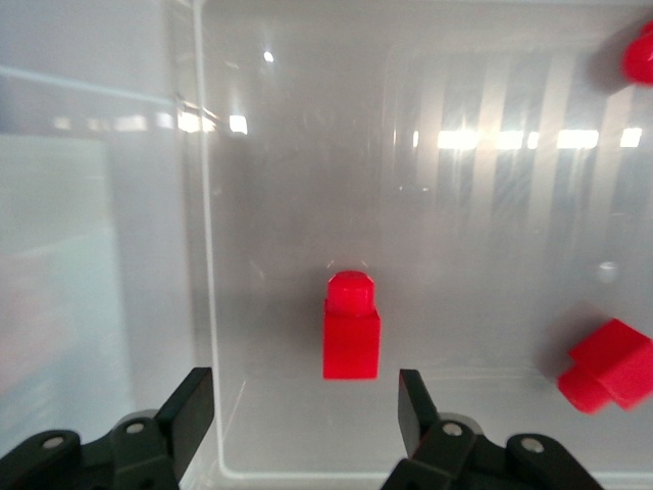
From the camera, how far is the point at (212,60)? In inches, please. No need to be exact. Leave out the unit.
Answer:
9
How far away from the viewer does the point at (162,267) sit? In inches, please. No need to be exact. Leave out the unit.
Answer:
10
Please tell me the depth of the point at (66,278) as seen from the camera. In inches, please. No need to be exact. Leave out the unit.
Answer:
10
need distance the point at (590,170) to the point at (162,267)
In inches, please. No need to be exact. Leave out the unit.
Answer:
11
